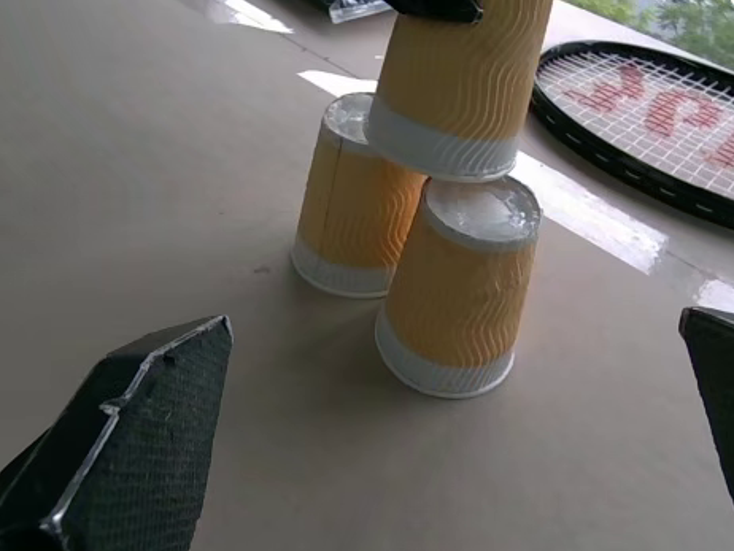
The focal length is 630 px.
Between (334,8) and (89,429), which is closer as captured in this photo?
(89,429)

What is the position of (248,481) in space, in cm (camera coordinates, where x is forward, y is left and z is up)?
(24.4, 4.5, -7.9)

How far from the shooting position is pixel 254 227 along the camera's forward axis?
35.2cm

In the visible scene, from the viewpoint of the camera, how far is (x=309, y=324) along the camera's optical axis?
305mm

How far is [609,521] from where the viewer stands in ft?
0.803

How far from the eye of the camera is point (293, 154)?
0.407 meters

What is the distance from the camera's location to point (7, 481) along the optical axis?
0.206ft

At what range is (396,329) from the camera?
0.279 meters

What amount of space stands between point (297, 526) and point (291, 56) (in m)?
0.381

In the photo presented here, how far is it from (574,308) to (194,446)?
277 mm

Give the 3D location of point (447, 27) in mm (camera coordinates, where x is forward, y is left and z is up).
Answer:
(220, -29, 88)

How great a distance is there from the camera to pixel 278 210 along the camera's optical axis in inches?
14.37

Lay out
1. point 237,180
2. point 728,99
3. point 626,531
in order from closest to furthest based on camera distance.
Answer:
1. point 626,531
2. point 237,180
3. point 728,99

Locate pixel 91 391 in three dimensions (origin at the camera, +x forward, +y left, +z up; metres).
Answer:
(0.073, 0.031, -0.013)

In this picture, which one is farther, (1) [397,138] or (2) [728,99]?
(2) [728,99]

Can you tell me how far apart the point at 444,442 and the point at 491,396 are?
35 mm

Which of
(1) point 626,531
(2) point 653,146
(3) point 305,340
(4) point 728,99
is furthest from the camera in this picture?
(4) point 728,99

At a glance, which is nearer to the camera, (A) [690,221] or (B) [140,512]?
(B) [140,512]

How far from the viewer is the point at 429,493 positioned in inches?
9.75

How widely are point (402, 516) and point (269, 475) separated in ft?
0.176

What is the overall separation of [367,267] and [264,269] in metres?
0.059

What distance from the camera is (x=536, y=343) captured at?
309 millimetres

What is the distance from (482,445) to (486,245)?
0.286 feet
